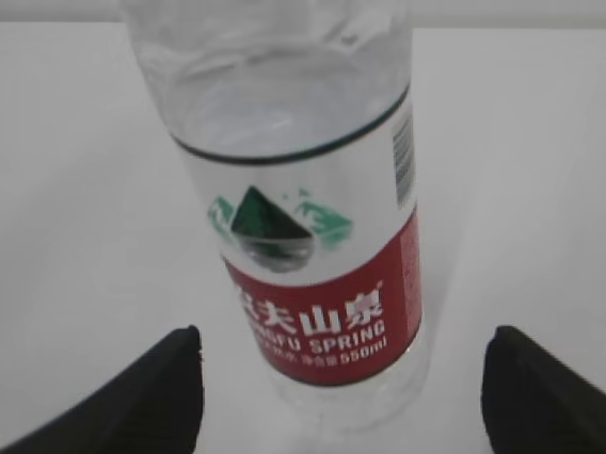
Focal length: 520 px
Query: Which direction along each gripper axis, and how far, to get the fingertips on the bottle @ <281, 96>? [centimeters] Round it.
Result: 1 to the left, then 5 up, then 1 forward
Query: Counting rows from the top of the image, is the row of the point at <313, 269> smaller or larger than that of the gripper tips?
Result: smaller
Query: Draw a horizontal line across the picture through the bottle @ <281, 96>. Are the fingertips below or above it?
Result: below
